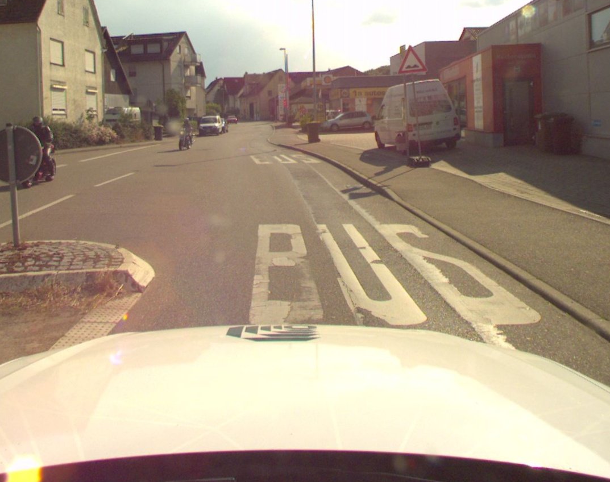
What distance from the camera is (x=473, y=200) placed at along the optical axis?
9641mm

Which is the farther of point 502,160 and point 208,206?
point 502,160

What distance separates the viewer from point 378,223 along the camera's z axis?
818cm

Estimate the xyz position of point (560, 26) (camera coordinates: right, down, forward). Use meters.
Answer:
(7.20, -5.95, 15.26)

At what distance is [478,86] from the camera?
19.2 m

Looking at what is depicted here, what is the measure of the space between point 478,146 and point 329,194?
30.2ft

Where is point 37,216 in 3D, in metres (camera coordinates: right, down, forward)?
(-4.40, -0.38, 8.83)

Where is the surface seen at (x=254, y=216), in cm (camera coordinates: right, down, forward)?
(-82, -40, 870)

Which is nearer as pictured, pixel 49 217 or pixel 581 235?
pixel 581 235

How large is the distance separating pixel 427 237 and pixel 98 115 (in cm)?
3336

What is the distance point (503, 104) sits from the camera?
17.3 meters

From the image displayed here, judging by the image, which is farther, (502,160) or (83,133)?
(83,133)

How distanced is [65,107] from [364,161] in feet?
69.1

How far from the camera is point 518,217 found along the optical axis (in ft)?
26.4

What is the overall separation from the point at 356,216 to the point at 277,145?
20494 millimetres

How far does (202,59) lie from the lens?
226 feet

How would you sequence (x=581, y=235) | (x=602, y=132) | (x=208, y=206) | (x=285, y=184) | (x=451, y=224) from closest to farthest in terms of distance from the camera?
(x=581, y=235)
(x=451, y=224)
(x=208, y=206)
(x=285, y=184)
(x=602, y=132)

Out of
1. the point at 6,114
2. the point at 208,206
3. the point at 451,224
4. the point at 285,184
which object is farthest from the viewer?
the point at 6,114

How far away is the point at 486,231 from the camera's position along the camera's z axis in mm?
7290

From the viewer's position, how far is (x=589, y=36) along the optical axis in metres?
13.6

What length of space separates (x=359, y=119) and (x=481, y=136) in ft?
81.6

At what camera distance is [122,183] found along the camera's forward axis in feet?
42.9

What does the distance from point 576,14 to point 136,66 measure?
193 ft
